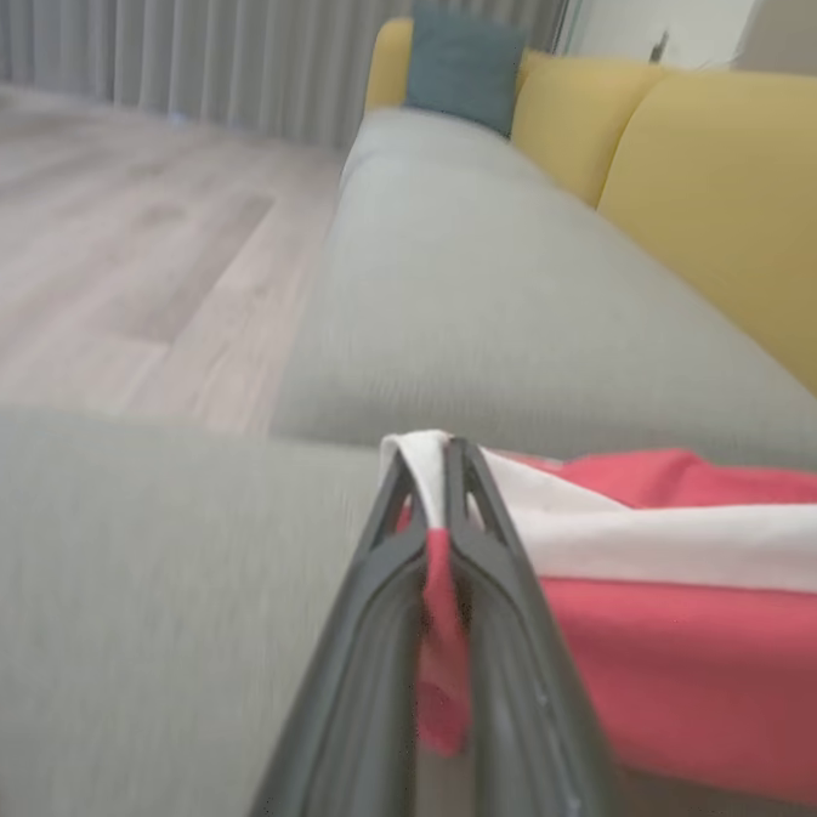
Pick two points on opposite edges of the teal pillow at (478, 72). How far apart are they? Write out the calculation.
True span ≈ 43.0 cm
Edges: (410, 52), (515, 83)
Span in pixels = √((515 − 410)² + (83 − 52)²) = 109 px
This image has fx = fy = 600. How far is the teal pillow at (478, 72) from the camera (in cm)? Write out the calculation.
Depth = focal length × true span ÷ span in pixels = 600 × 43.0 ÷ 109 = 236.7 cm
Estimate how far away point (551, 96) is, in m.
1.93
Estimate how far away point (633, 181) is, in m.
1.28
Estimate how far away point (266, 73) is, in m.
3.08
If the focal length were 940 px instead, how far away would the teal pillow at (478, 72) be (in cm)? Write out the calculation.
Depth = focal length × true span ÷ span in pixels = 940 × 43.0 ÷ 109 = 370.8 cm
